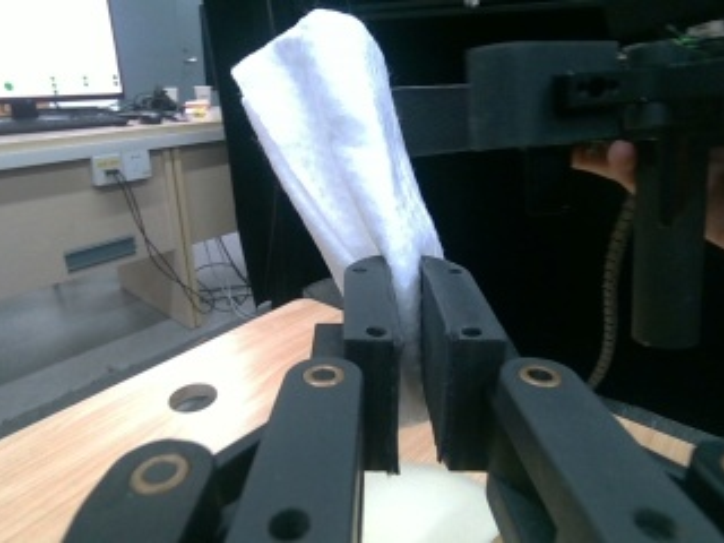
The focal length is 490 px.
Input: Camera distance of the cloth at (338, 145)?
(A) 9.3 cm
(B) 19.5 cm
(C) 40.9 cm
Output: A
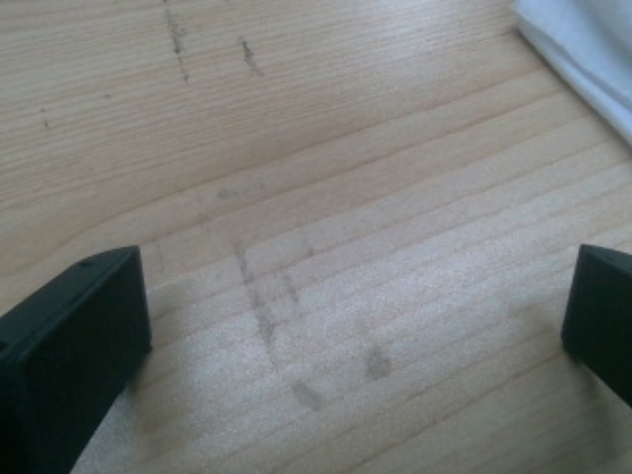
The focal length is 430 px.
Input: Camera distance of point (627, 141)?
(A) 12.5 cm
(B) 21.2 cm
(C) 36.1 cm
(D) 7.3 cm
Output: A
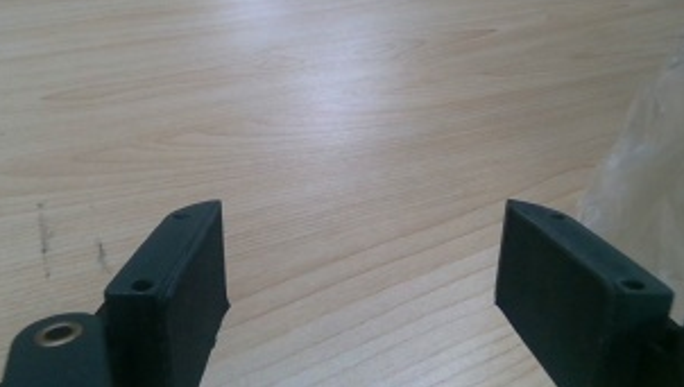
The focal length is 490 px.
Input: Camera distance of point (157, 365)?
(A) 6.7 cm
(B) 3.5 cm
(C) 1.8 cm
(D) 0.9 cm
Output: A
